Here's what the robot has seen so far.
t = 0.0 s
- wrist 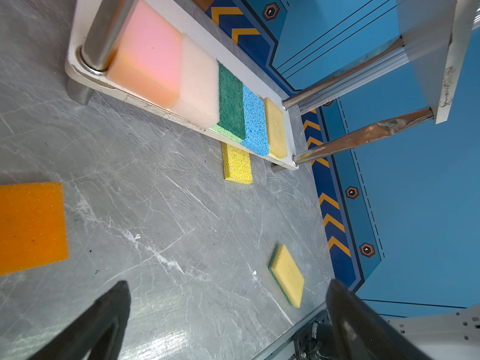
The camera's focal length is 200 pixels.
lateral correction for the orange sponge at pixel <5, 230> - Left
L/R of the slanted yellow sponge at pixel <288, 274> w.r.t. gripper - Right
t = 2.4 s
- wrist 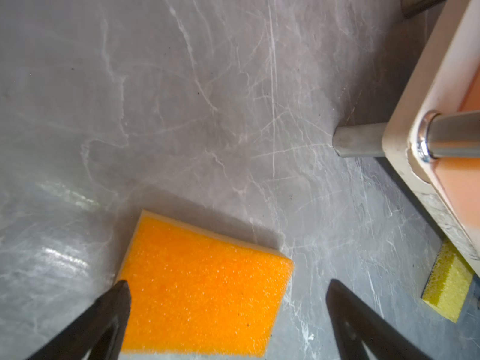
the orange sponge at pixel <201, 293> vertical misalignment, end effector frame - Down: 0.031 m
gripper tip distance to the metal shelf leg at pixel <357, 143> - 0.148 m
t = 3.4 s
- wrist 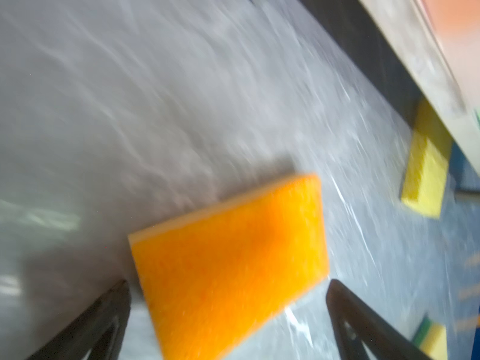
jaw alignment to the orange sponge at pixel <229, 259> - Right: 0.001 m / up: 0.004 m
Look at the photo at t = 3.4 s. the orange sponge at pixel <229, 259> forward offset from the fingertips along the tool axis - 0.015 m
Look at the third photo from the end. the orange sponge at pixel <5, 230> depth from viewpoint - 0.166 m
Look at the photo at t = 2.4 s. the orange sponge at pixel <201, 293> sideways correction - Left: 0.017 m
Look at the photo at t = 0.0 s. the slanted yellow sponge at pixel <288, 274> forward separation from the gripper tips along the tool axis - 0.251 m
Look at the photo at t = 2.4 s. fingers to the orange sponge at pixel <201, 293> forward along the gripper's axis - 0.022 m
